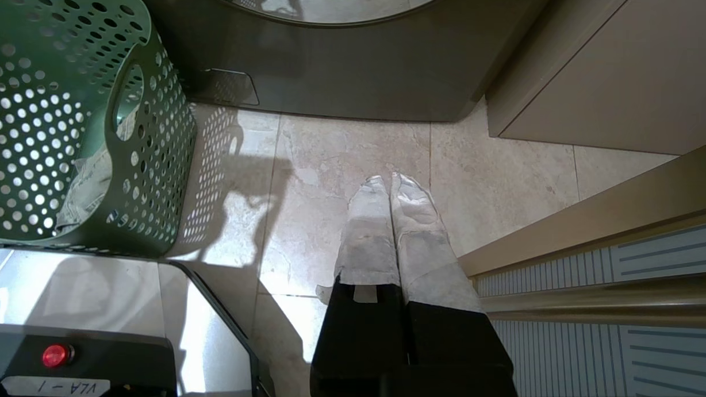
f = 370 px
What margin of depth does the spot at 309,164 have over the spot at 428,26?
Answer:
0.243 m
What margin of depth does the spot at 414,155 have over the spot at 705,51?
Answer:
0.280 m
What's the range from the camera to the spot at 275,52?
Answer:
0.615 m
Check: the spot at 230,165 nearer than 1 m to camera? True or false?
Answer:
true
